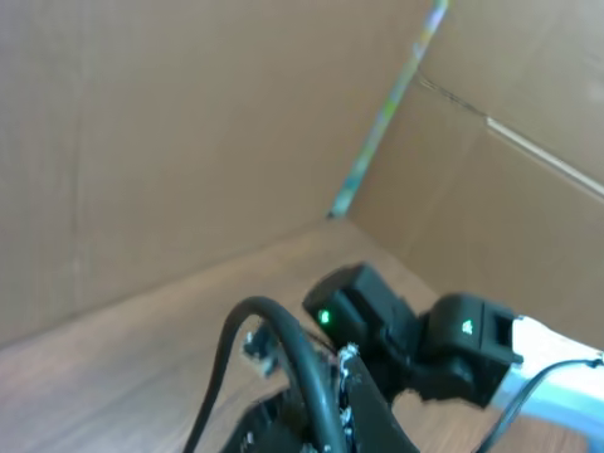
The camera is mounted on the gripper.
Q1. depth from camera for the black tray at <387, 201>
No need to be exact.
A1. Not in view.

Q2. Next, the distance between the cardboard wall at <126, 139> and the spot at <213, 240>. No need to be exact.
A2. Roughly 325 mm.

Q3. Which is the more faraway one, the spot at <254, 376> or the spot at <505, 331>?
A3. The spot at <254, 376>.

